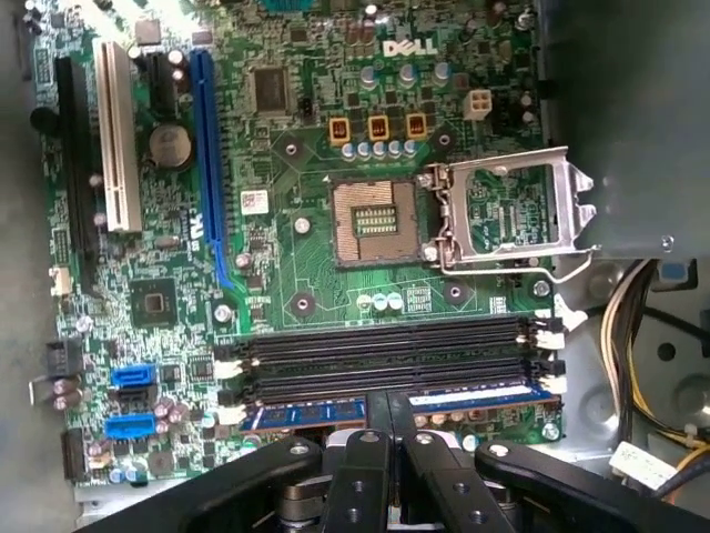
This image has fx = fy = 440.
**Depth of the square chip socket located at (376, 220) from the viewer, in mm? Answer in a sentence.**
In this image, the depth of the square chip socket located at (376, 220) is roughly 214 mm.

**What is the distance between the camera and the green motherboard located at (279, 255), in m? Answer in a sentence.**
The distance between the lens and the green motherboard located at (279, 255) is 0.214 m.

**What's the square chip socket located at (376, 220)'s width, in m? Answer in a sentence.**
Width-wise, the square chip socket located at (376, 220) comes in at 0.040 m.

